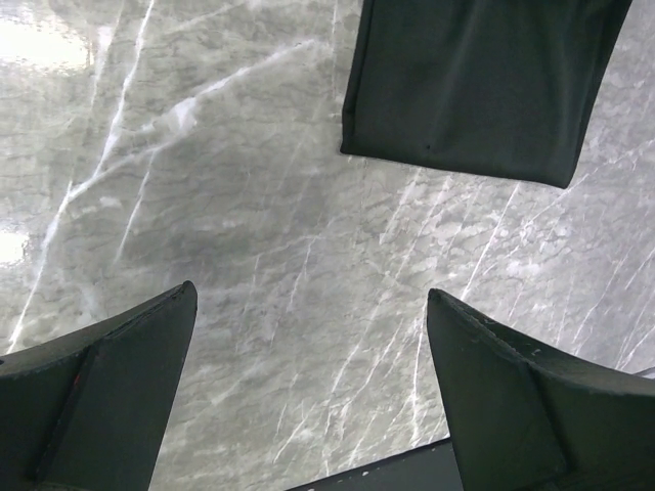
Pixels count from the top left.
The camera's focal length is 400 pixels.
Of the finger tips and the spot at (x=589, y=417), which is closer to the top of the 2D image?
the finger tips
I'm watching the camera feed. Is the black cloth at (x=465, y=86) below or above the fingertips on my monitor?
above
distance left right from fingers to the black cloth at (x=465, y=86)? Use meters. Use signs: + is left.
-0.096
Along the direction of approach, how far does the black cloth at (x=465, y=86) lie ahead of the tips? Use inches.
6.8
